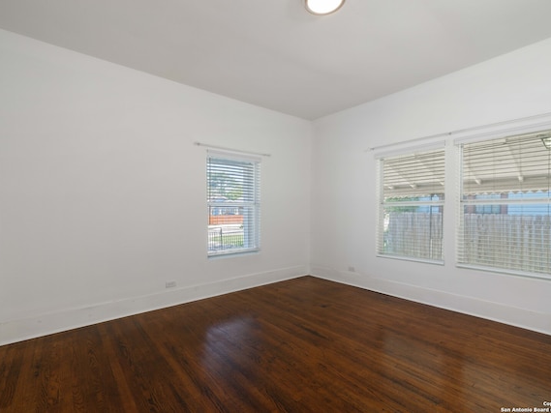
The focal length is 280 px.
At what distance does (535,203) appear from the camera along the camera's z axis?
115 inches

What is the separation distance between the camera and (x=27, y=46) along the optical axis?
2682mm

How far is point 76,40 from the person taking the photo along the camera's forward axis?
272 cm

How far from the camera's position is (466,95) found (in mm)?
3305

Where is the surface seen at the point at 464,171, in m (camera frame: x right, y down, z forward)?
(2.33, -0.43, 3.41)

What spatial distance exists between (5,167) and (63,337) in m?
1.71

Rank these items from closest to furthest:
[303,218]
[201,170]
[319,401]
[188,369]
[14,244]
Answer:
[319,401], [188,369], [14,244], [201,170], [303,218]

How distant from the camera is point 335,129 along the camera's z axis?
483 cm

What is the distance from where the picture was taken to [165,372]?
6.81 feet

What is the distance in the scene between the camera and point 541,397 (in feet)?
5.95

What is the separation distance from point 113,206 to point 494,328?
4.31 m

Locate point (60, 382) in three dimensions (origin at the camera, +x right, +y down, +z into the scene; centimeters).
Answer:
(-154, 126, 197)

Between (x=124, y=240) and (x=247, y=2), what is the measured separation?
9.02 feet

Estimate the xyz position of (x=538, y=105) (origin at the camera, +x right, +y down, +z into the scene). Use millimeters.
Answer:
(2699, -1033, 2833)

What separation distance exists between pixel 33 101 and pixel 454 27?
4.09m

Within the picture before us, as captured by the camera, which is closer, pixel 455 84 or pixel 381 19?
pixel 381 19

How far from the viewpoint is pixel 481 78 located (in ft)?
10.4

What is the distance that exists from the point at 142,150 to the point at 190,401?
2.73 meters

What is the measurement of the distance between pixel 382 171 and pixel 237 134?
2.30 metres

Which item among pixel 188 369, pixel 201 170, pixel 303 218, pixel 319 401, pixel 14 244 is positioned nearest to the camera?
pixel 319 401

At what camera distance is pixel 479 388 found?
190cm

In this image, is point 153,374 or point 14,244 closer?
point 153,374
